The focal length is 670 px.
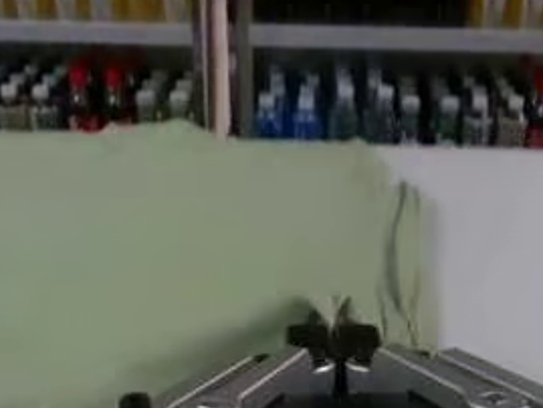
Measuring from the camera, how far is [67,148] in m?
0.653

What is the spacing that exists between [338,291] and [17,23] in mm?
1106

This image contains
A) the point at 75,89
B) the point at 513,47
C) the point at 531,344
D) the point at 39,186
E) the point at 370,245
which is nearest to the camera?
the point at 531,344

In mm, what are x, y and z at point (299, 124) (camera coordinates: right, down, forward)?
(61, -166, 1386)

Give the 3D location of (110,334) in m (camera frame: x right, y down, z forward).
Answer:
(-0.099, 0.081, 0.426)

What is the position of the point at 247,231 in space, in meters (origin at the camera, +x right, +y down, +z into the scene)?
(-0.018, 0.021, 0.526)

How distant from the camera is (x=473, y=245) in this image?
508mm

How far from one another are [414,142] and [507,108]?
0.202 m

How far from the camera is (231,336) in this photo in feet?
1.382

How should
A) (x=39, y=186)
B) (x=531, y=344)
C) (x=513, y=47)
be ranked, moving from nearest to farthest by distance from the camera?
(x=531, y=344), (x=39, y=186), (x=513, y=47)

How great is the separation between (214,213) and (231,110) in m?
0.823

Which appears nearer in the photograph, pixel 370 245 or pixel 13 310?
pixel 13 310

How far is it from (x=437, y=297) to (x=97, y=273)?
23.7cm

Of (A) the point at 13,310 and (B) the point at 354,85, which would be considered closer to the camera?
(A) the point at 13,310

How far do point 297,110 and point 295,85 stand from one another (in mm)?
112

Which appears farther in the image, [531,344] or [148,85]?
[148,85]

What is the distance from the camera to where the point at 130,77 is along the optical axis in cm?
143.6

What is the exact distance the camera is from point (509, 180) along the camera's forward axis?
1.953 ft

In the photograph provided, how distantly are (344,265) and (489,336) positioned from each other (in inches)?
4.52

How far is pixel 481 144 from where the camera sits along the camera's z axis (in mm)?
1367

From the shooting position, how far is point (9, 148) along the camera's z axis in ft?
2.146

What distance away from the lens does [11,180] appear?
1.963ft

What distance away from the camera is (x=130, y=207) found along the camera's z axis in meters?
0.559
